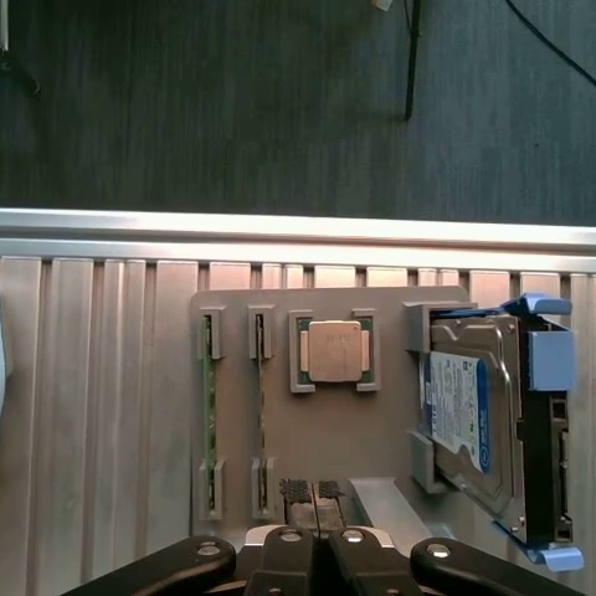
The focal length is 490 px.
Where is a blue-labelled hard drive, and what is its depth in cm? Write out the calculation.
Location: (473, 416)
Endpoints: (496, 520), (499, 306)
Span in the image = √((499 - 496)² + (520 - 306)²) = 214 px
True span ≈ 10.5 cm
Distance from the camera = focal length × true span / span in the image = 490 × 10.5 / 214 = 24.0 cm
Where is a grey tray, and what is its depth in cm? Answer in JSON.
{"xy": [308, 427], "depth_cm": 35.9}
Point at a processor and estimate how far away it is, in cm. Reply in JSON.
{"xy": [335, 350], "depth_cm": 34.9}
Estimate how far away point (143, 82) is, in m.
1.233
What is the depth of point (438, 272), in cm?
37.8
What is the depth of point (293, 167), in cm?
123.5
